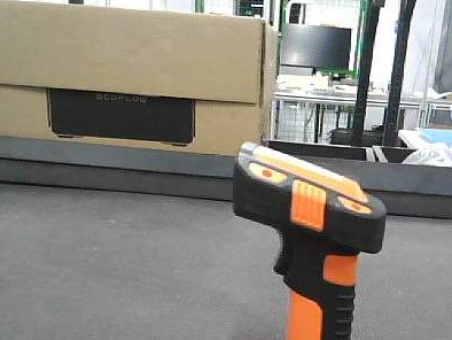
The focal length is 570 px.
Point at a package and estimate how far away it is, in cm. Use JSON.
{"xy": [99, 75], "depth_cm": 92.5}
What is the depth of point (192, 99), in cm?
93.6
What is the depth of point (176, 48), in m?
0.913
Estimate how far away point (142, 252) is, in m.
0.685
